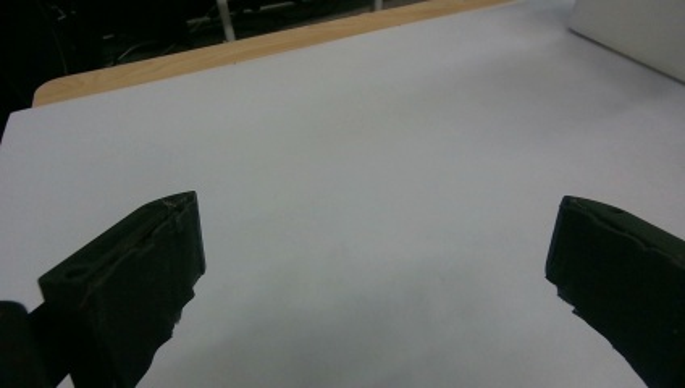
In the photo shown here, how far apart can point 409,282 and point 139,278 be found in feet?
0.489

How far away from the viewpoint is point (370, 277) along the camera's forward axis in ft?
0.631

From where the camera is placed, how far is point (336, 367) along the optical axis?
16.1cm

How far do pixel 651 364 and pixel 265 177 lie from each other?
0.215 metres

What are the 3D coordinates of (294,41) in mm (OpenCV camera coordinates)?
(-57, -188, 429)

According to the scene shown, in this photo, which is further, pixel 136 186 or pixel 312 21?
pixel 312 21

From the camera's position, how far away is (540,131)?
0.909 ft

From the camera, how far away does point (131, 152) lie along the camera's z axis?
262 millimetres

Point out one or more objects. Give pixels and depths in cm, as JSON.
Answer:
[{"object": "white box", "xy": [638, 31], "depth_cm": 33.6}]

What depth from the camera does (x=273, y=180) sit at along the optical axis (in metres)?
0.243

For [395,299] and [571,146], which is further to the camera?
[571,146]

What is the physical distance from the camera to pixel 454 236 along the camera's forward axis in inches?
8.28

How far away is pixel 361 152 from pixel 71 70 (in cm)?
133.0

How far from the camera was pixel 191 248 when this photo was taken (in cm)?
8.3

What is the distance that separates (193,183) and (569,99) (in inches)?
12.64

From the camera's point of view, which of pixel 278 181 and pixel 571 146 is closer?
pixel 278 181

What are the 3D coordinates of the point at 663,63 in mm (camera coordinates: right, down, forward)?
(304, -123, 329)

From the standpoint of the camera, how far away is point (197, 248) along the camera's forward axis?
8.6 centimetres
